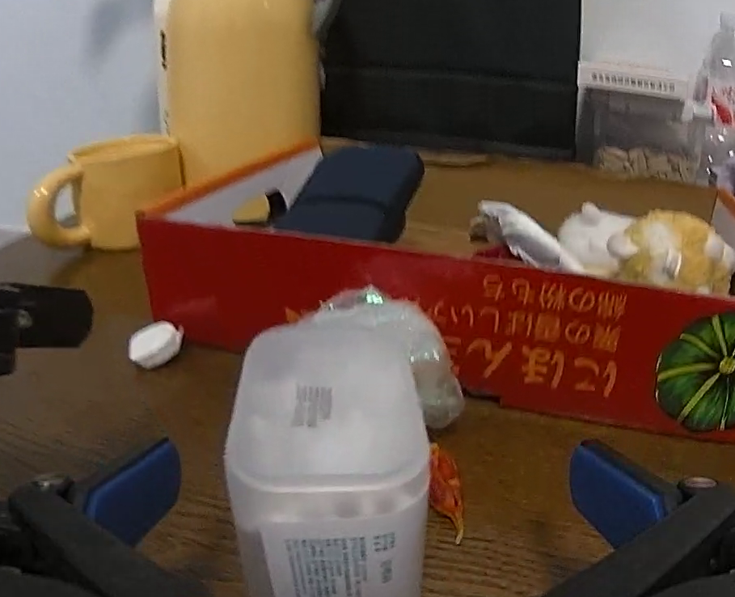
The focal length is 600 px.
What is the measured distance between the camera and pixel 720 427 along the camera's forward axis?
228 millimetres

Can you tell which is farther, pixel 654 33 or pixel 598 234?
pixel 654 33

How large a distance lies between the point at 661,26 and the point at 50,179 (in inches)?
23.97

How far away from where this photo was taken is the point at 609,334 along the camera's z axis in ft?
0.755

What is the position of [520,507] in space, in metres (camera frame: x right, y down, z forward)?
(0.056, 0.077, 0.207)

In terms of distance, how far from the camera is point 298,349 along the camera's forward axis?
0.123 meters

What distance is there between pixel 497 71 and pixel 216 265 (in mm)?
367

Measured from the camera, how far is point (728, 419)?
8.88 inches

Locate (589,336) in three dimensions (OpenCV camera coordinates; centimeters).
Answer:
(9.0, 1.5, 23.4)

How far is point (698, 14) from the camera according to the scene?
52.4 centimetres

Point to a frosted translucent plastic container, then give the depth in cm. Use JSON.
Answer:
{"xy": [328, 446], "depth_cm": 10.0}

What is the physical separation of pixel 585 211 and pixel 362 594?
0.315 metres

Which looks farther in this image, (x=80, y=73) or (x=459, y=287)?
(x=80, y=73)

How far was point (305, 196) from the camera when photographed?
35.8cm

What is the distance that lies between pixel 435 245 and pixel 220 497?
29.5 cm

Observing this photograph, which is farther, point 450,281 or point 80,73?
point 80,73

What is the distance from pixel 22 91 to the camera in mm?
885

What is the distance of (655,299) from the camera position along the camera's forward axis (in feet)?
0.713
